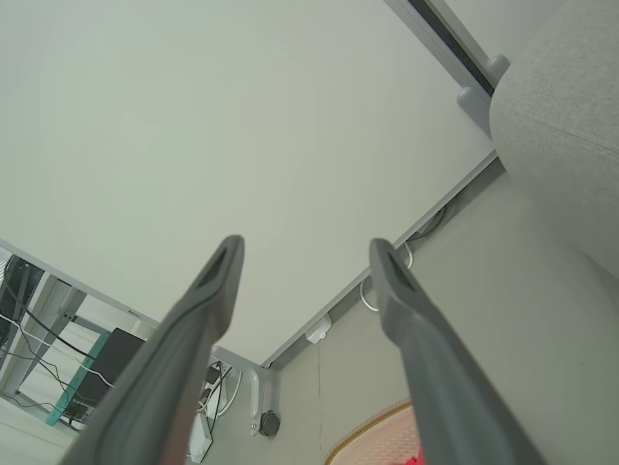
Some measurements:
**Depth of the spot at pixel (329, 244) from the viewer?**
Its depth is about 82.3 centimetres.

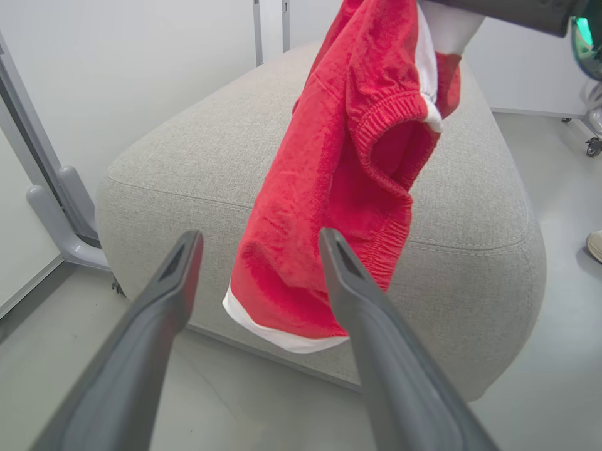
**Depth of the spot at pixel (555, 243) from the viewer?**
Its depth is about 76.9 centimetres.

